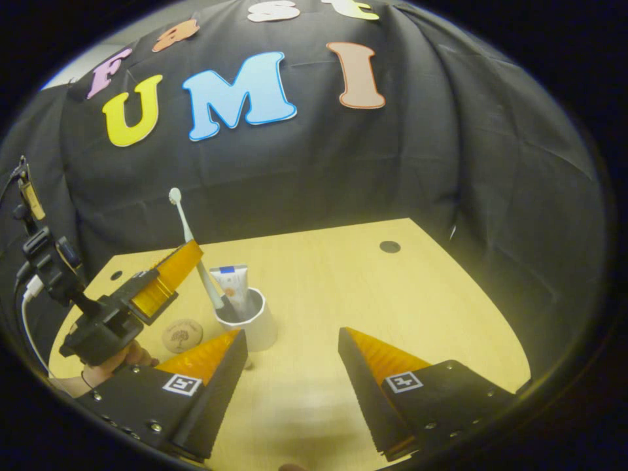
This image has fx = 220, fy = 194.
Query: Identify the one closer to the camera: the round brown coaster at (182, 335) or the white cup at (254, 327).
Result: the white cup
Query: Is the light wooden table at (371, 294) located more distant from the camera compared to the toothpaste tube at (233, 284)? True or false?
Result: true
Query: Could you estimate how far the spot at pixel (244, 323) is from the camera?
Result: ~230 mm
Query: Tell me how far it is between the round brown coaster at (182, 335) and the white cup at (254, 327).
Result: ~183 mm
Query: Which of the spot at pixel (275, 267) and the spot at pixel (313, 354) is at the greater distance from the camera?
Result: the spot at pixel (275, 267)
